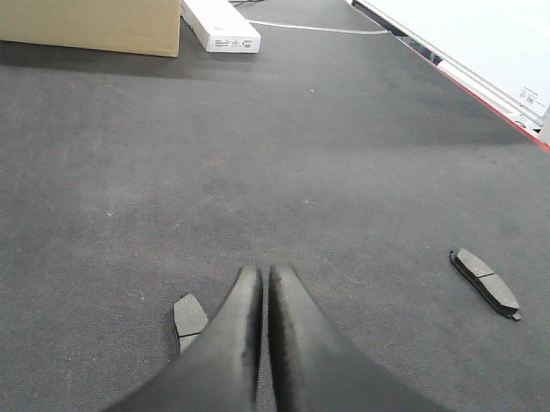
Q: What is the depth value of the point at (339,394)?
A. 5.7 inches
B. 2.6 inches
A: B. 2.6 inches
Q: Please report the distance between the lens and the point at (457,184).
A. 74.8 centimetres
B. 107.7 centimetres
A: A. 74.8 centimetres
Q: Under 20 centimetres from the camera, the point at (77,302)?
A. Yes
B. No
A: B. No
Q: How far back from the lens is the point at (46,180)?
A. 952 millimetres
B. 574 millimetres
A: B. 574 millimetres
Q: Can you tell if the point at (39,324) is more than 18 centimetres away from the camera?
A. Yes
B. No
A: A. Yes
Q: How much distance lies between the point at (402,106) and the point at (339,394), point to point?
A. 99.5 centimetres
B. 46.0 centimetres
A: A. 99.5 centimetres
